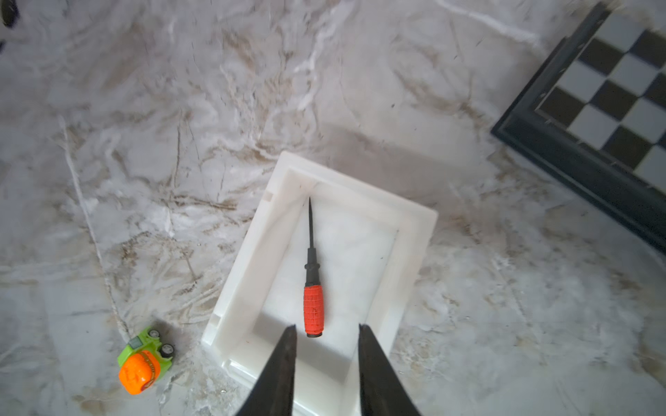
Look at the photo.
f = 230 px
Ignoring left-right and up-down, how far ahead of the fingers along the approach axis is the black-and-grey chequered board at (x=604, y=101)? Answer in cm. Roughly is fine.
15 centimetres

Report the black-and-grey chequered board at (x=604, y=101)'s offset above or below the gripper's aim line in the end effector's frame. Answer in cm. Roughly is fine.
up by 7 centimetres

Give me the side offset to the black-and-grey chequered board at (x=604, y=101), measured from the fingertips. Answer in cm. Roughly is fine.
right by 23 centimetres

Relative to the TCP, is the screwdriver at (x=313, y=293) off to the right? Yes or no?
no

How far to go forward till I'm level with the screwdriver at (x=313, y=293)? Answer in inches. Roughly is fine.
4 inches

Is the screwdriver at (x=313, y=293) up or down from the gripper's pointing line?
down

